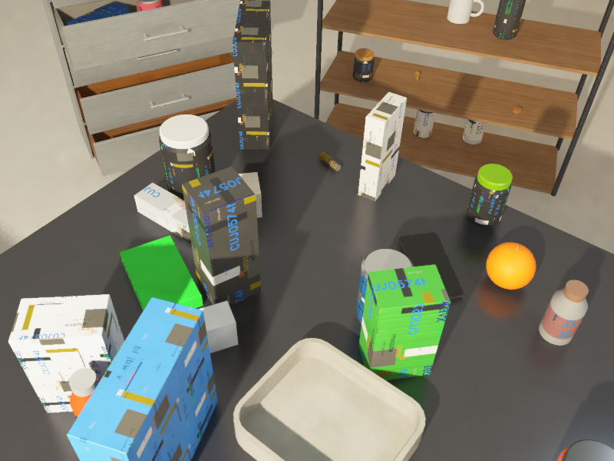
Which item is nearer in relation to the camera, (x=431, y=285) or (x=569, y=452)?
(x=569, y=452)

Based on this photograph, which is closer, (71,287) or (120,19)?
(71,287)

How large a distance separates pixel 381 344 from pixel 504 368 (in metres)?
0.208

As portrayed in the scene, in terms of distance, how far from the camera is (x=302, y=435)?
0.814 m

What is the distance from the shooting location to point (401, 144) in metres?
2.282

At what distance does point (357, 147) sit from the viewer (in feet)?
4.103

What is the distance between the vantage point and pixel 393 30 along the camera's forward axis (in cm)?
195.1

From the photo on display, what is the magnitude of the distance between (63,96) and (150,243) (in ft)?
5.613

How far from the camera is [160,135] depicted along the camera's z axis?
1046mm

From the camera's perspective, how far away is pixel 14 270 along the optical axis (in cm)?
100.7

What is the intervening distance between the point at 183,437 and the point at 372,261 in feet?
1.122

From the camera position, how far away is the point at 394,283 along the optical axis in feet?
2.579

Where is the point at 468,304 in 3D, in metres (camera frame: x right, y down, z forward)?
(0.250, 0.115, 0.975)

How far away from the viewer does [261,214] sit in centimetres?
109.8

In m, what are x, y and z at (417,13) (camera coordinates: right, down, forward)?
(0.358, -0.700, 2.034)

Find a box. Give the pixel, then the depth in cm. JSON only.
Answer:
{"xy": [253, 73], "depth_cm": 111.9}

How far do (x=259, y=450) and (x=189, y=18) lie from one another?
56.42 inches
